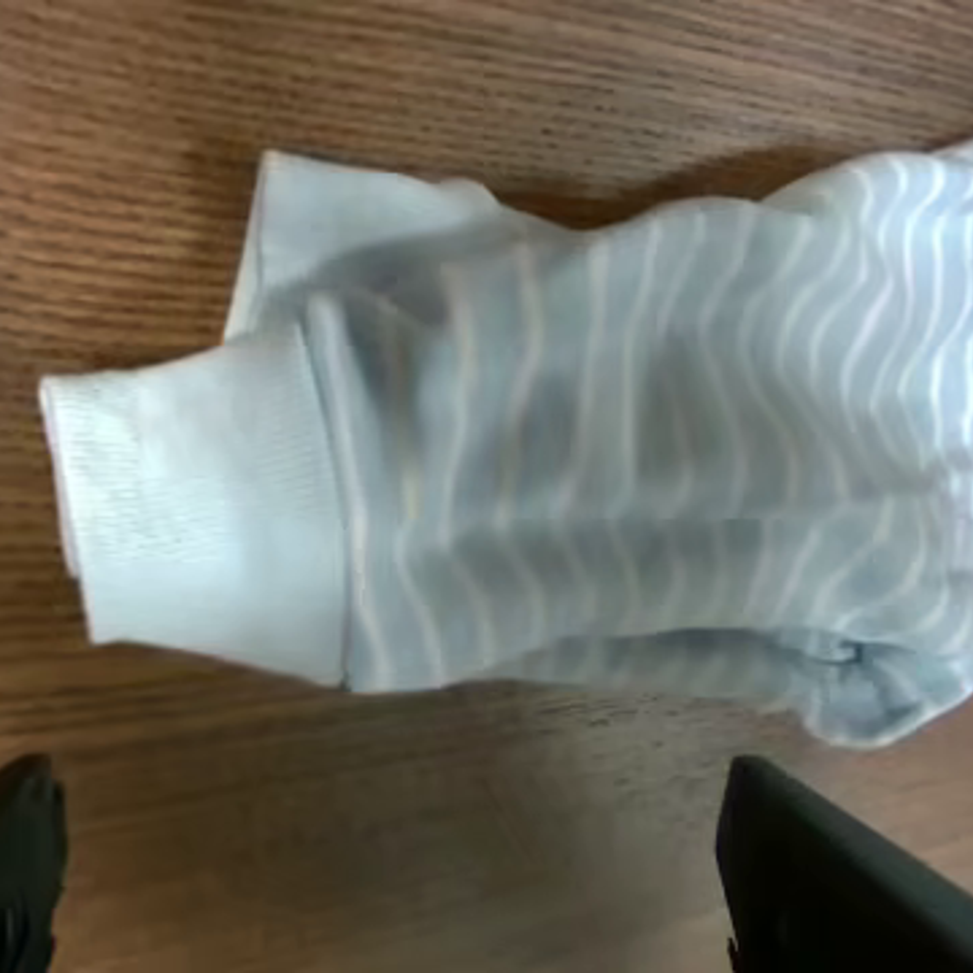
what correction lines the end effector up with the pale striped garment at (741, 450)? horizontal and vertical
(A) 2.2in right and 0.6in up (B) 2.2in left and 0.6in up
A

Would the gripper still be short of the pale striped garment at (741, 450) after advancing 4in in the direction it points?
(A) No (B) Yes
A

